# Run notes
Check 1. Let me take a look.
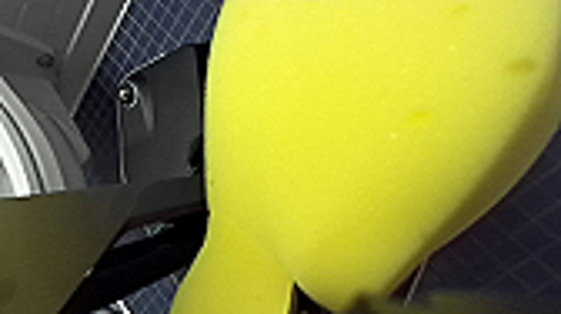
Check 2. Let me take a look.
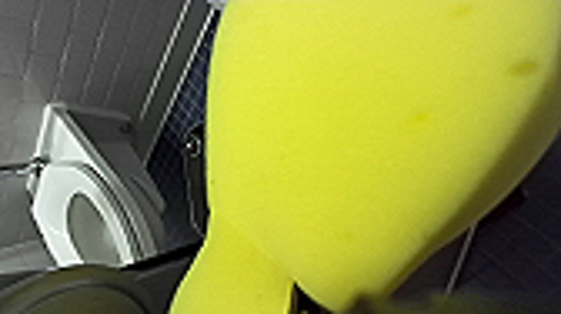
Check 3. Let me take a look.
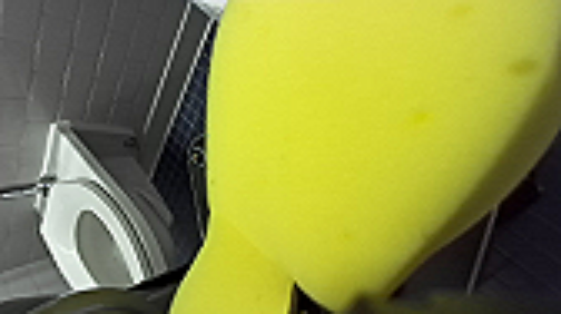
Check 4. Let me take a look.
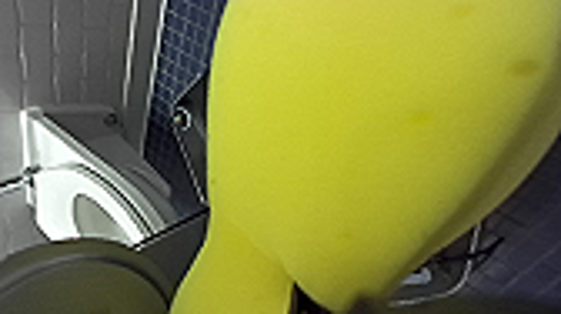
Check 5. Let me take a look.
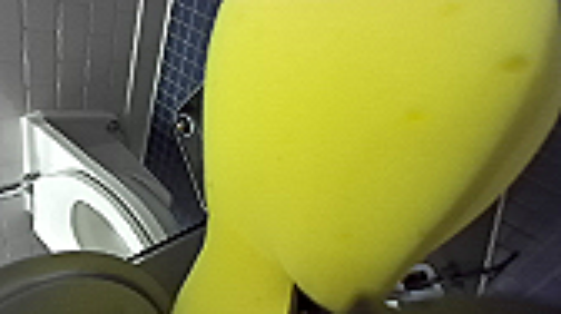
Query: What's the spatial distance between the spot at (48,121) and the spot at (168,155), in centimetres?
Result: roughly 42 cm
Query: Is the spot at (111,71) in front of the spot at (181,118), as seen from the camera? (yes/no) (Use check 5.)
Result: no
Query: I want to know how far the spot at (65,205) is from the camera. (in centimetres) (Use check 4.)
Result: roughly 84 cm
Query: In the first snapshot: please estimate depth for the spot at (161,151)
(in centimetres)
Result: roughly 56 cm
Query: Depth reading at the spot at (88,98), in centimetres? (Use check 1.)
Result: roughly 109 cm
